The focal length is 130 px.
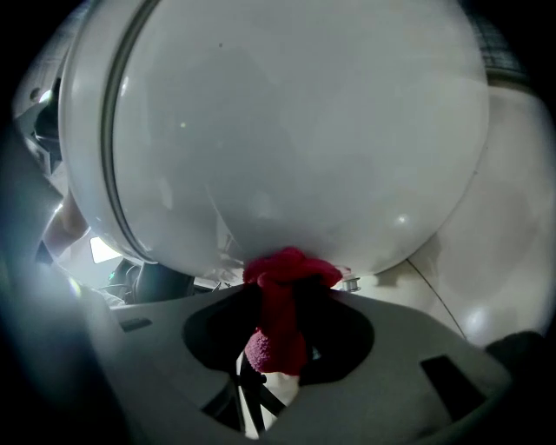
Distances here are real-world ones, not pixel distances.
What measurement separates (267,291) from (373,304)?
2.91 inches

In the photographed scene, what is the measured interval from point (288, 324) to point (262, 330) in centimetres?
2.4

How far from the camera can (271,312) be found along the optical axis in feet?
0.311

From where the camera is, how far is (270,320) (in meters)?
0.095

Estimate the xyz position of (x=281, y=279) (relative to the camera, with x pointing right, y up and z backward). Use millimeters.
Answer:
(3, -46, -98)

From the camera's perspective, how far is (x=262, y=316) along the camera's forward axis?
0.315 feet

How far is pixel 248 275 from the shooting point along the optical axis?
4.26 inches

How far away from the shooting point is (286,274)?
99mm

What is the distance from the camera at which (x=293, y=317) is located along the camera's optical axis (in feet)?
0.314

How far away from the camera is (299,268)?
9.9 cm

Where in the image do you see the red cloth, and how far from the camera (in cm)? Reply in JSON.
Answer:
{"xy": [282, 300], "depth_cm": 9.6}

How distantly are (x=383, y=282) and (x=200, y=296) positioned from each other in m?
0.336

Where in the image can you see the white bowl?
(295,131)

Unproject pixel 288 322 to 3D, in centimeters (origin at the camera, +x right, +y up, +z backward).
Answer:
(0.9, -8.6, -9.5)

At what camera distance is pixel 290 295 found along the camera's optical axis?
98mm
